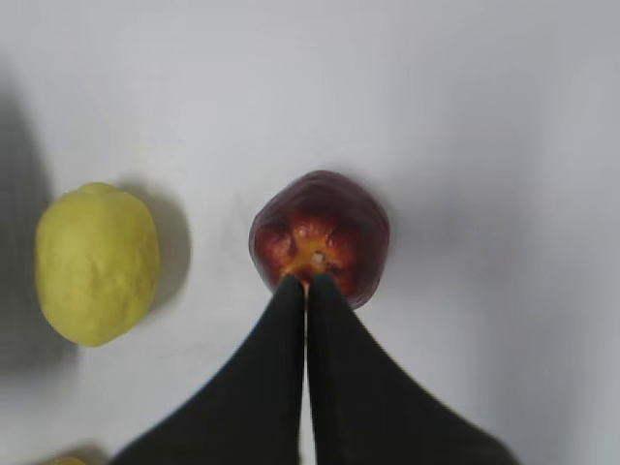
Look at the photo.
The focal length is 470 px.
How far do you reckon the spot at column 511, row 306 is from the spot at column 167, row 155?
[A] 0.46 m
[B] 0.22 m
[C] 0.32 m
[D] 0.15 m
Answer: [B]
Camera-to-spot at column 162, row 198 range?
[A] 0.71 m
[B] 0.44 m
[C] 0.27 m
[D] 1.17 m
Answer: [C]
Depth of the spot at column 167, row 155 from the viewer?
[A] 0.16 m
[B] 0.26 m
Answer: [B]
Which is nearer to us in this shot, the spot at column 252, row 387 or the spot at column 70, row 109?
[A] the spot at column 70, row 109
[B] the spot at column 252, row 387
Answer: [B]
